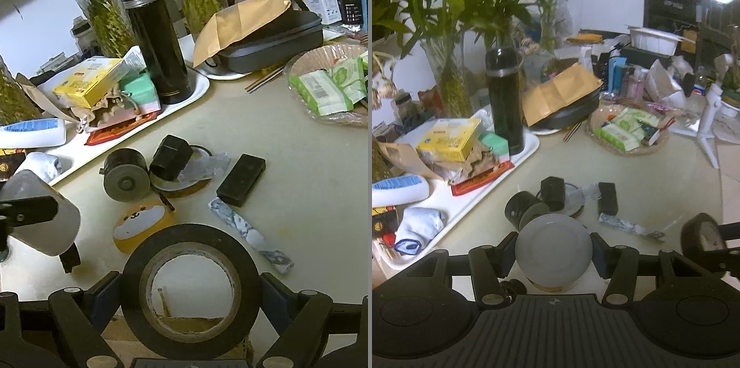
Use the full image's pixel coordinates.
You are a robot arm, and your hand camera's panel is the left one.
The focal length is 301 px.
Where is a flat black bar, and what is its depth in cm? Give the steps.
Pixel: (241, 180)
Edges: (229, 171), (254, 187)
Apparent span = sqrt((254 - 229)^2 + (187 - 171)^2) = 30 px
True span ≈ 3.4 cm
Depth = focal length * true span / apparent span = 301 * 3.4 / 30 = 34.1 cm
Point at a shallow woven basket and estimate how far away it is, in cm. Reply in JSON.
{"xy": [351, 120], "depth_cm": 34.7}
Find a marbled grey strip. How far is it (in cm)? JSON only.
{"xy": [251, 236], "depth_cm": 29.5}
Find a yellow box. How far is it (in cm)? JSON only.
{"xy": [89, 82], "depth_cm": 43.0}
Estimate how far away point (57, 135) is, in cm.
49.6
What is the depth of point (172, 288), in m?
0.295
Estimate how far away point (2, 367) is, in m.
0.046
